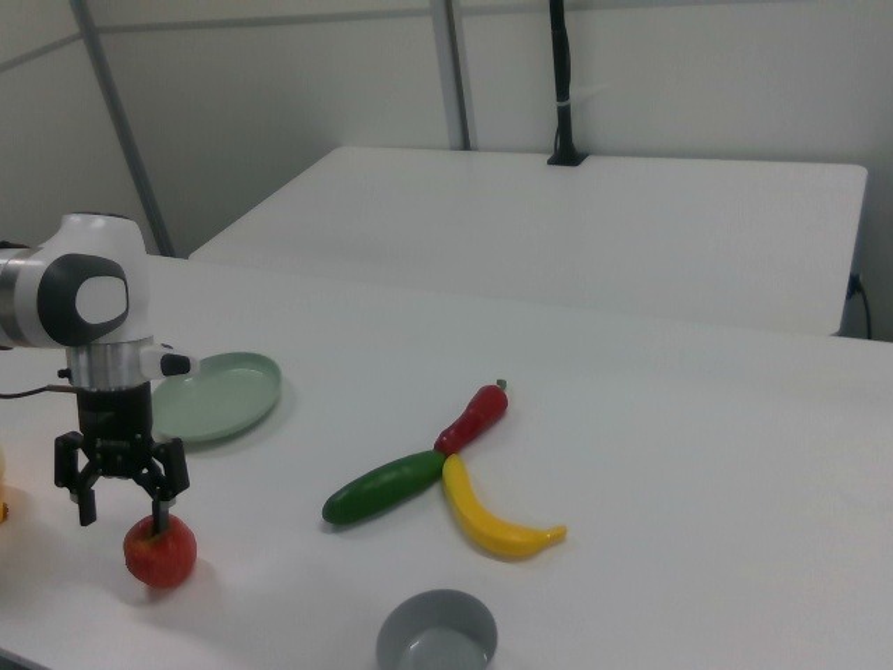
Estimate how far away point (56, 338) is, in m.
0.791
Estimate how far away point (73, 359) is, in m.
0.885
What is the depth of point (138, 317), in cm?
90.0
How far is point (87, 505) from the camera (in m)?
0.956
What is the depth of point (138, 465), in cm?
92.4
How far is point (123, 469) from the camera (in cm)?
92.8
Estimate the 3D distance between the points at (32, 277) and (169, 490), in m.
0.274
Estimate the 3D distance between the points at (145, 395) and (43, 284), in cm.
19.1
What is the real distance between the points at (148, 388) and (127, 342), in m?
0.066
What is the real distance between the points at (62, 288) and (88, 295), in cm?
2.7
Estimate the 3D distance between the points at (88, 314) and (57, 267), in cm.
5.2
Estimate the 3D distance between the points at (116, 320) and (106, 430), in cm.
13.0
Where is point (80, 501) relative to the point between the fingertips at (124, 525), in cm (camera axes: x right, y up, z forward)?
-4.8, 2.8, -0.5
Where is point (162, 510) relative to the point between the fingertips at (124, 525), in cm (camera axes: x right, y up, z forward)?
5.0, 2.2, -2.3
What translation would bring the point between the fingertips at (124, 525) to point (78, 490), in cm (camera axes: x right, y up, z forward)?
-4.8, 4.1, -0.8
